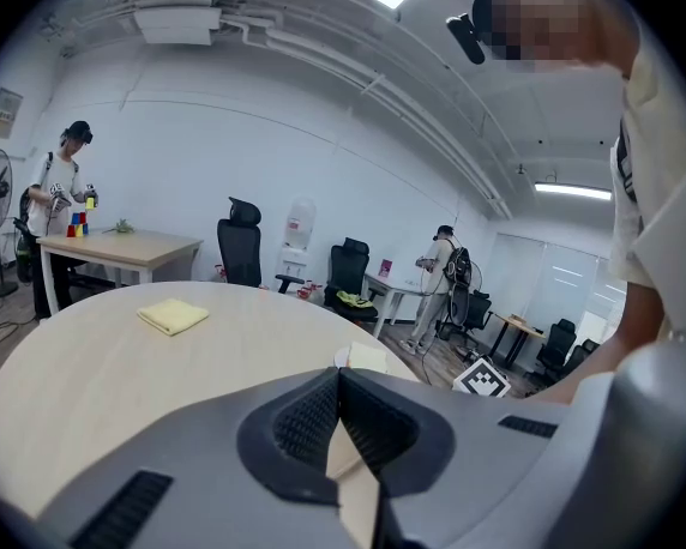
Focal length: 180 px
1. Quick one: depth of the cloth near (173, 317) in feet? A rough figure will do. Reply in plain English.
About 1 ft from the camera.
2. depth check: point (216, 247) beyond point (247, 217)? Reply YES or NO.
YES
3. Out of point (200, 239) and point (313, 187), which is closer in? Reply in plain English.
Point (200, 239) is closer.
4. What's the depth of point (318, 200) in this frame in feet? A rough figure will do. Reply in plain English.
About 6 ft from the camera.
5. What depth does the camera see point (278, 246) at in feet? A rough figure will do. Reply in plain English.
Approximately 6 ft.
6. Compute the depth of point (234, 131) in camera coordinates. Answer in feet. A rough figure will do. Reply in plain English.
The camera is 5 ft from point (234, 131).
